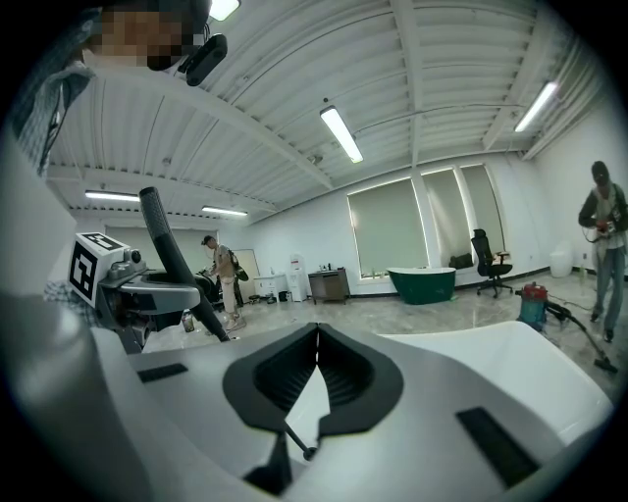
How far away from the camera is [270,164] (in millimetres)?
2497

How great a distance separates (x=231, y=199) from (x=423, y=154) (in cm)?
447.2

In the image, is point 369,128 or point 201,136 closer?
point 201,136

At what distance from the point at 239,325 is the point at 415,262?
399.7 cm

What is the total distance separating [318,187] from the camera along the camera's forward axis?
3.682 m

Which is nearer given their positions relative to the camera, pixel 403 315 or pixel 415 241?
pixel 403 315

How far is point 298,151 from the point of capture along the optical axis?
2.287m

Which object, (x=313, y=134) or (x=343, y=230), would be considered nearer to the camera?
(x=313, y=134)

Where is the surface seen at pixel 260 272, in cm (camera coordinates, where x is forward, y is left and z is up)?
(510.8, 205.3, -87.1)

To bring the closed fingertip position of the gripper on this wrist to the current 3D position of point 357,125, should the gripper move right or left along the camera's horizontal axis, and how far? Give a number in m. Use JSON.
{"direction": "right", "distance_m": 0.624}

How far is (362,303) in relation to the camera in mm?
3050

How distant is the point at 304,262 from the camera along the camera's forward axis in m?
4.193

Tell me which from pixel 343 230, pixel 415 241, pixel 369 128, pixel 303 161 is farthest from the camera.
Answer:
pixel 343 230

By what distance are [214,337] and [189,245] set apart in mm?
3313

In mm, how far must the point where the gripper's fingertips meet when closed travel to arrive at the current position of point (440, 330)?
2204

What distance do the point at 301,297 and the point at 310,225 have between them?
202.0 cm

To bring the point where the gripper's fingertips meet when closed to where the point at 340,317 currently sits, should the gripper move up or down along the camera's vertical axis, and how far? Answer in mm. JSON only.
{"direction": "down", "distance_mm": 1209}

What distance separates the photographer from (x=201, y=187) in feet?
8.331

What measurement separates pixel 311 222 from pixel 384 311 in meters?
2.861

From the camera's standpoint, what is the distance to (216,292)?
146.10 inches

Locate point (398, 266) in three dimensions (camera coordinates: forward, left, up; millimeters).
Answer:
(3157, -1903, -421)

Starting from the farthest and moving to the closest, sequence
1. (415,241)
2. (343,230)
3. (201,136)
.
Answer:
(343,230)
(415,241)
(201,136)

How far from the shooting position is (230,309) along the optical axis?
2.554 m

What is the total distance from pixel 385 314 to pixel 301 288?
92.42 inches

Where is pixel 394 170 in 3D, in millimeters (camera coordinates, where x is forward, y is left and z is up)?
(3020, -1849, 1857)

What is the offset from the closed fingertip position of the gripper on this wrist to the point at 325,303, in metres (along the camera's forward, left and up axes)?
(3.364, -0.208, -1.305)

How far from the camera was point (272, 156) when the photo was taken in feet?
7.499
